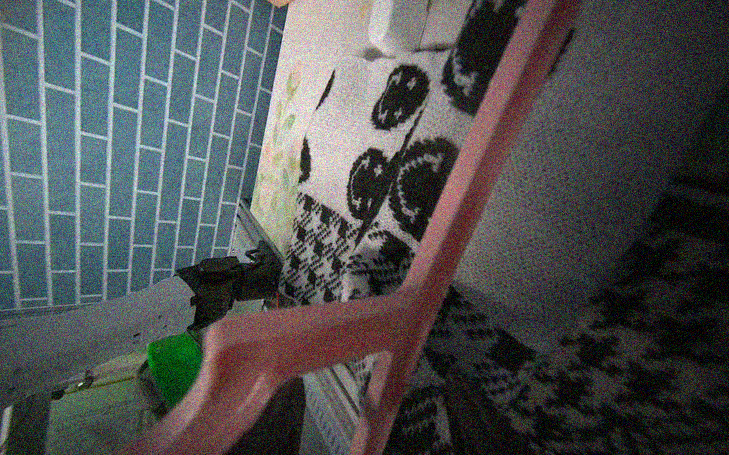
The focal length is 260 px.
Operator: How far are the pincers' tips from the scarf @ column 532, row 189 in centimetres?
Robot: Distance is 10.5 cm.
